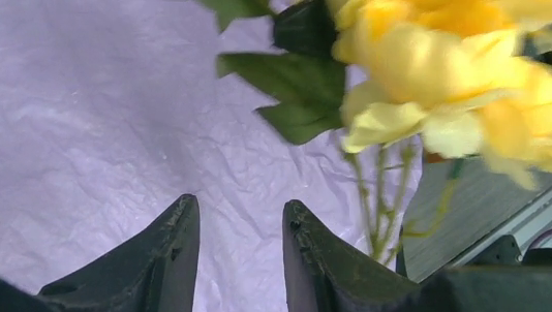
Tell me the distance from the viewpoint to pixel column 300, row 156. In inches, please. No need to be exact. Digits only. 21
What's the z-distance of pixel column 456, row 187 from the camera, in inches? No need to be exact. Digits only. 26
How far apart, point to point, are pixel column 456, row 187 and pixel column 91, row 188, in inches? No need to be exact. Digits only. 20
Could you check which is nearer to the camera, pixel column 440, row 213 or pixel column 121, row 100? pixel column 121, row 100
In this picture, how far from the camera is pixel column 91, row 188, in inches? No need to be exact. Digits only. 17
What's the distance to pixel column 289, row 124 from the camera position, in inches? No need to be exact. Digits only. 8
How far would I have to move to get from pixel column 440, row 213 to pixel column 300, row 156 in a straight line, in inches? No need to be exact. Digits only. 10
